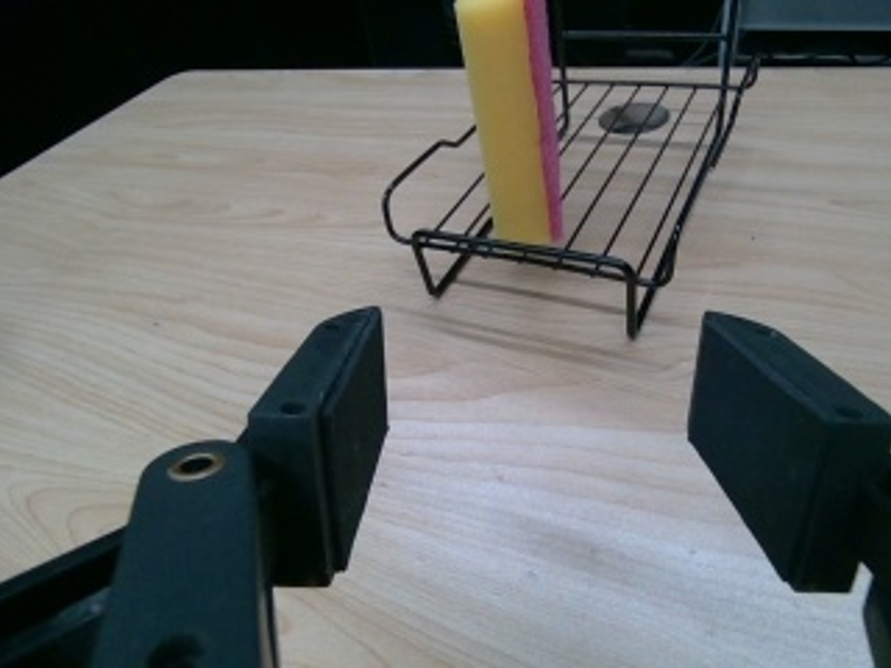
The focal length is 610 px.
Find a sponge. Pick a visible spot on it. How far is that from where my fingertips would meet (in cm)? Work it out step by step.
Where the fingertips would meet: at (536, 369), depth ≈ 11.2 cm
Sponge: at (522, 104), depth ≈ 23.3 cm
Forward = object depth - fingertip depth = 23.3 - 11.2 = 12.1 cm
Right of the fingertips ≈ 0.4 cm
Down from the fingertips ≈ -9.5 cm
Straight-line distance = √(forward² + right² + down²) = √(12.1² + 0.4² + (-9.5)²) = 15.4 cm
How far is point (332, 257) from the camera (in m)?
0.37
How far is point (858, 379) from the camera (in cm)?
24.0
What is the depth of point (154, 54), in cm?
124.9
